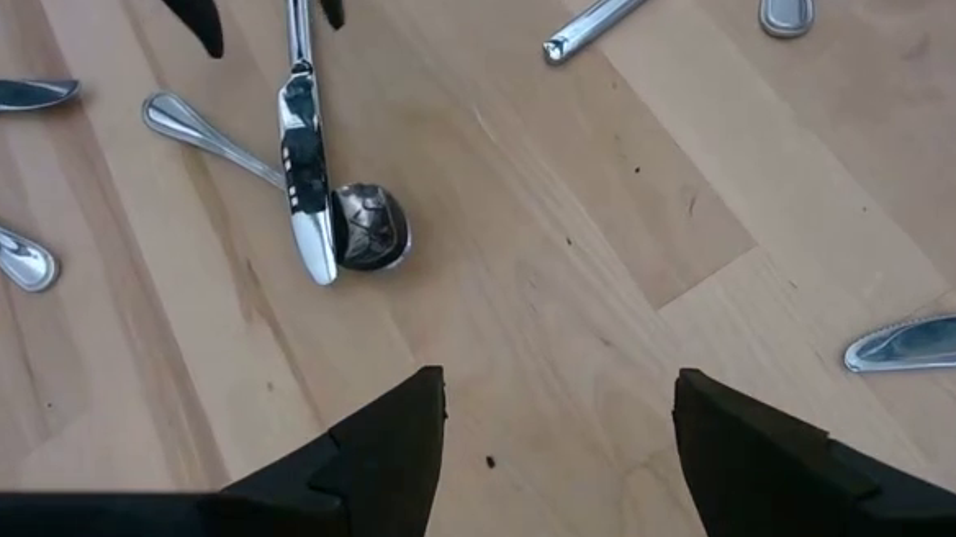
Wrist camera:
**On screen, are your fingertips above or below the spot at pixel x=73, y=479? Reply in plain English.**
The fingertips appear above the spot at pixel x=73, y=479 in the image.

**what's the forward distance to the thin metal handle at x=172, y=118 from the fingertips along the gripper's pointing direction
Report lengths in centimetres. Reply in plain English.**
18.7 centimeters in the pointing direction.

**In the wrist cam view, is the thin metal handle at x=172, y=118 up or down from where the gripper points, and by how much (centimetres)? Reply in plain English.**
Move 4.5 centimeters up.

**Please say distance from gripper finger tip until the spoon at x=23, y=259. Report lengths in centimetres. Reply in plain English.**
30.0 centimeters from the fingertips.

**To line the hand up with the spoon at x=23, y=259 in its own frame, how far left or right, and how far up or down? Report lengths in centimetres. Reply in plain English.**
The gripper should go 25.5 centimeters left and 2.0 centimeters down.

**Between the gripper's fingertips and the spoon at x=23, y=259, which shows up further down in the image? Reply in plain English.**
In the image, the gripper's fingertips appear further down.

